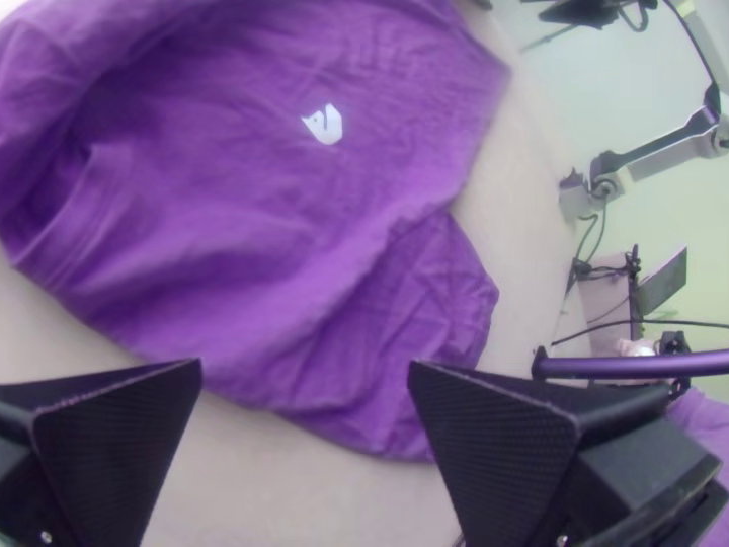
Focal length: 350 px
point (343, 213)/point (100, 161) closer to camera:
Point (100, 161).
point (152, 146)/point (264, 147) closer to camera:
Point (152, 146).
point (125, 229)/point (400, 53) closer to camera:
Point (125, 229).
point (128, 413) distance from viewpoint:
5.7 cm.
